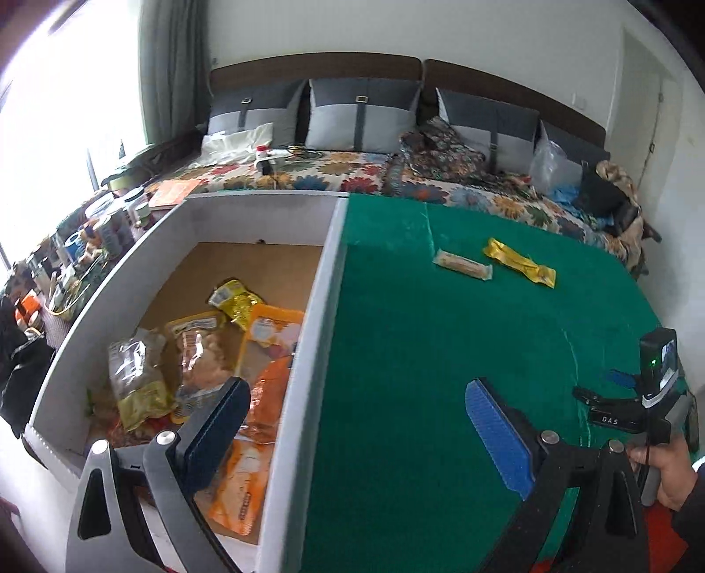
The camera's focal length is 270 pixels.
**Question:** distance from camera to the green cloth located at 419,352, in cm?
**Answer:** It's 32.6 cm away.

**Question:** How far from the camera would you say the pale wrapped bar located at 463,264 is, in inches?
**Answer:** About 17.4 in from the camera.

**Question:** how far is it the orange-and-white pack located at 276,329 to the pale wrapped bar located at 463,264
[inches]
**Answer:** Estimated: 12.8 in.

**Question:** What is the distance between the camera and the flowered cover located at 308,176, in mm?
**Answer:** About 936 mm.

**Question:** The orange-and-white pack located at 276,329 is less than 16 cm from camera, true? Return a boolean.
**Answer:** False

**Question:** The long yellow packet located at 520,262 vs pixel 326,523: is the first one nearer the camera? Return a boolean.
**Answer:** False

